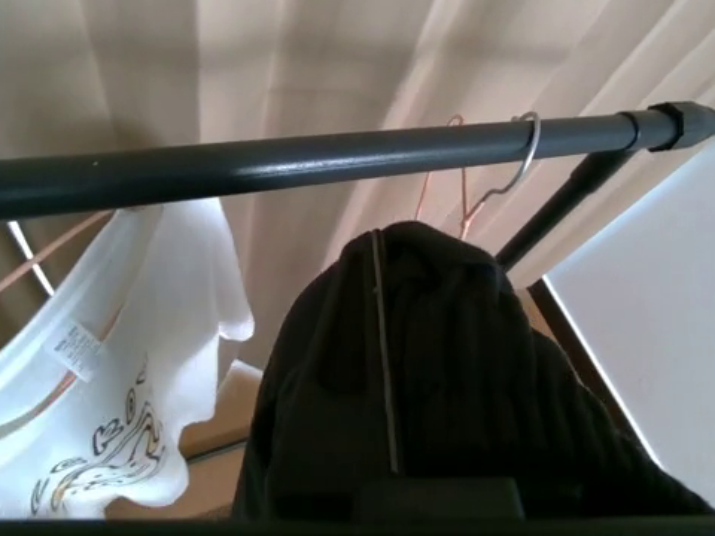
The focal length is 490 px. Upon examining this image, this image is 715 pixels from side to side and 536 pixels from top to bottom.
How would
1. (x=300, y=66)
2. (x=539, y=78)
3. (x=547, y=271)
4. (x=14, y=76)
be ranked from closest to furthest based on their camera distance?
(x=14, y=76) → (x=300, y=66) → (x=539, y=78) → (x=547, y=271)

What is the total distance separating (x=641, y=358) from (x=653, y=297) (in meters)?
0.199

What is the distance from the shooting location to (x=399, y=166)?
0.237 metres

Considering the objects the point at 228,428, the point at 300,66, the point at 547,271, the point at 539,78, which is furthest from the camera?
the point at 547,271

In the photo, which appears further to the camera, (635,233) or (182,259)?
(635,233)

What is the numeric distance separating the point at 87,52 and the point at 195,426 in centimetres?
105.1

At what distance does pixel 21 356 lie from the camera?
0.282 meters

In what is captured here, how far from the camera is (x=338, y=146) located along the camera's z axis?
0.722ft

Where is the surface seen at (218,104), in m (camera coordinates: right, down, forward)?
(-0.138, -0.163, 0.488)

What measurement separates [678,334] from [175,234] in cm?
140.4

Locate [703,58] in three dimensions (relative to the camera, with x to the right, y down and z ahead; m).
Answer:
(0.559, -0.338, 0.782)

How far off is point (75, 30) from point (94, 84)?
0.048 meters

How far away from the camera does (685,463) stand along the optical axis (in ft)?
4.557

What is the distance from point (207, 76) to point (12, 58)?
0.147m

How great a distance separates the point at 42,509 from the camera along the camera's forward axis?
1.399ft

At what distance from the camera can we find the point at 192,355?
633 mm

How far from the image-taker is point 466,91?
0.655 m

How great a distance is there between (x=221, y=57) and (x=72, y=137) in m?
0.157

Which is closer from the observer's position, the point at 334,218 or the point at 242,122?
the point at 242,122

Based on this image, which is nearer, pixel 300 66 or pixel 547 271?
pixel 300 66

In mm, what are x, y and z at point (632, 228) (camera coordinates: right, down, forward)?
(789, -114, 1394)

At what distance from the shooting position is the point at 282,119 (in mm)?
604

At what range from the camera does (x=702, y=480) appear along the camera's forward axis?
4.441 ft
